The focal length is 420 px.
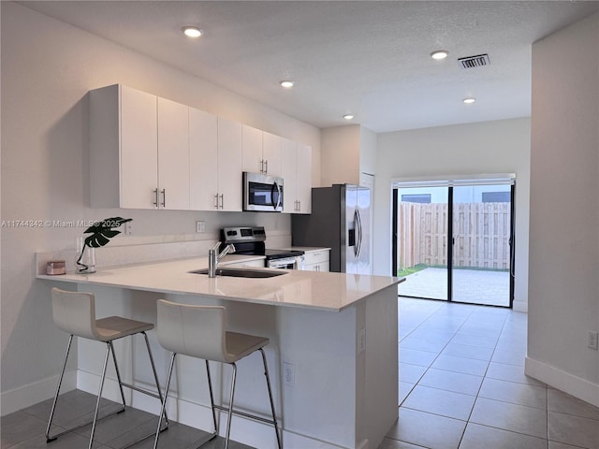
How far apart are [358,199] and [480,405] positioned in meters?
3.24

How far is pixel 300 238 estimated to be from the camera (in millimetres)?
5551

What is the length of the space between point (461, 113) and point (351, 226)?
206 cm

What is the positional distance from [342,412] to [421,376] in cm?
149

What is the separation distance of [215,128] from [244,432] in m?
2.54

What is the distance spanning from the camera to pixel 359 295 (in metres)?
1.99

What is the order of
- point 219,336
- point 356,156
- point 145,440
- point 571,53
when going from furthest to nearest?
point 356,156 > point 571,53 > point 145,440 > point 219,336

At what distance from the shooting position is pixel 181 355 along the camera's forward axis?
8.46 ft

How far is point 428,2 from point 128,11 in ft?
6.33

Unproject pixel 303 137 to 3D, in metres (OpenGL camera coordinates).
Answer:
(0.06, 1.20, -5.78)

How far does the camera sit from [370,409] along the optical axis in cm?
221

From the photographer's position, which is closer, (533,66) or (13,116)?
(13,116)

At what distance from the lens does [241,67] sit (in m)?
3.73

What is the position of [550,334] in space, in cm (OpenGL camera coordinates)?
(189, -83, -312)

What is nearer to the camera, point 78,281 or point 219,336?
point 219,336

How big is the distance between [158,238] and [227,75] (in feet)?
5.40

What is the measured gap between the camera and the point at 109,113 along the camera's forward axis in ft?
9.73

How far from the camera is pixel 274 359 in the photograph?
2.26 m

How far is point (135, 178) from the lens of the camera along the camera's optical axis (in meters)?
3.04

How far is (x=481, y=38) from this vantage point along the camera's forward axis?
3.12 metres

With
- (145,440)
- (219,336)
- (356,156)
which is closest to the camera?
(219,336)

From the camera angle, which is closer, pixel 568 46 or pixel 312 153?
pixel 568 46

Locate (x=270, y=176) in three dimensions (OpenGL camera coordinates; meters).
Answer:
(-0.31, 0.53, -4.55)
